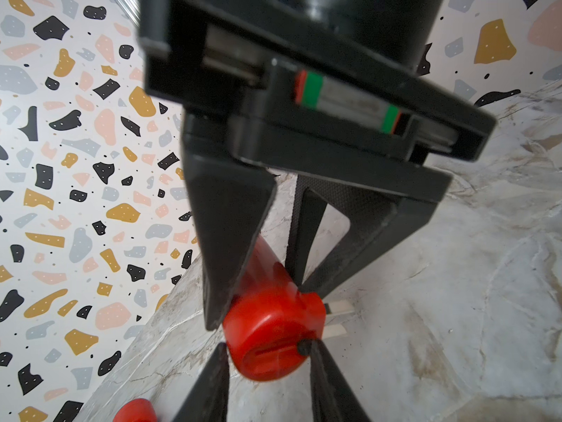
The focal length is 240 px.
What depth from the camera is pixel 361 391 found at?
0.590ft

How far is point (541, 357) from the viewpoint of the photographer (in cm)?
14.3

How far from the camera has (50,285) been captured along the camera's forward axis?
0.419 m

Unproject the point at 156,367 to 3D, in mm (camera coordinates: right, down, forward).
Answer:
(-196, 231, 353)

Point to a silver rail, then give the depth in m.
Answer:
(347, 100), 0.052 m

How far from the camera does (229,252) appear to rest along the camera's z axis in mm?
65

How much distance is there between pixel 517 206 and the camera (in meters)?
0.213

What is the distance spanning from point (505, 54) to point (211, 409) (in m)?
0.498

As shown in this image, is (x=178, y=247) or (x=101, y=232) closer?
(x=101, y=232)

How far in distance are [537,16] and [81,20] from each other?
780 millimetres

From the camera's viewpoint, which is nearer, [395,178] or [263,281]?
[395,178]

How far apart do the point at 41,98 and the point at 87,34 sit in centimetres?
17.1

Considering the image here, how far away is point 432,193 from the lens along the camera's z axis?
0.074 meters

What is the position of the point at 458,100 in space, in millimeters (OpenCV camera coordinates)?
(46, -27, 65)

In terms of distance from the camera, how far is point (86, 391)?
433 millimetres

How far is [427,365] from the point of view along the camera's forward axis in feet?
0.554

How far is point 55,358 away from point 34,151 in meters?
0.367

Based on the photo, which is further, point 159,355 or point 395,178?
point 159,355
